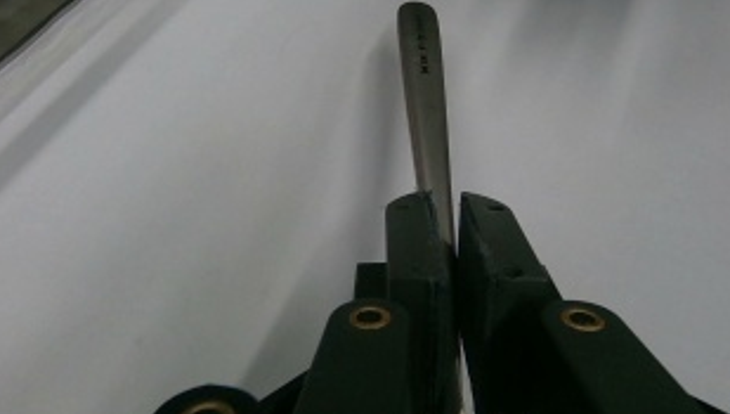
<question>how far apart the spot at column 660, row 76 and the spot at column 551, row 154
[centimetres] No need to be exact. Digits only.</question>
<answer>6</answer>
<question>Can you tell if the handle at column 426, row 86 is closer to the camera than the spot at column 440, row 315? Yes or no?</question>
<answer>No.</answer>
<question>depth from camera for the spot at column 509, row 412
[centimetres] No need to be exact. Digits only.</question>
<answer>8</answer>
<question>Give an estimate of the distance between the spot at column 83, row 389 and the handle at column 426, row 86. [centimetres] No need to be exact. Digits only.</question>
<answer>11</answer>
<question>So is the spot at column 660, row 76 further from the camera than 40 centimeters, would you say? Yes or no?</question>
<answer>No.</answer>
